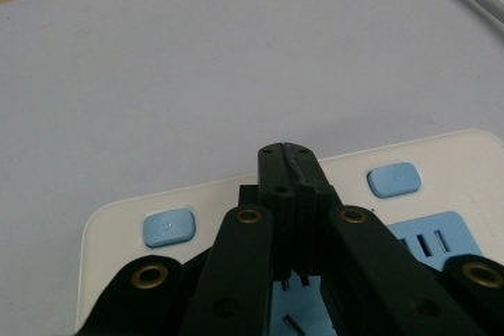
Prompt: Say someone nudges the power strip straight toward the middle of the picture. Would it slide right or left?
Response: left

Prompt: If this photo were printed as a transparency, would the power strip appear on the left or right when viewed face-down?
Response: left

